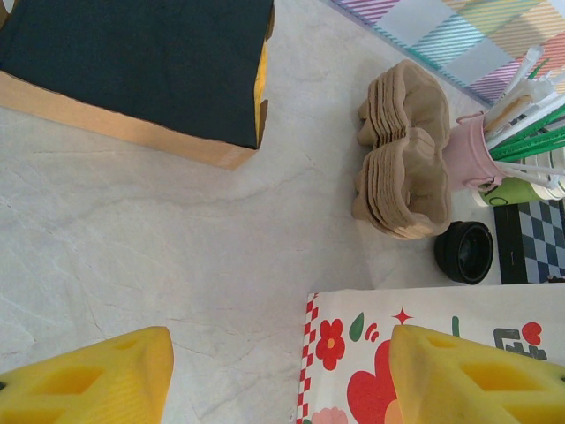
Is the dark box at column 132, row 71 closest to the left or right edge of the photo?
left
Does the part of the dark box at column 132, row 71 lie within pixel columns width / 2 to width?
no
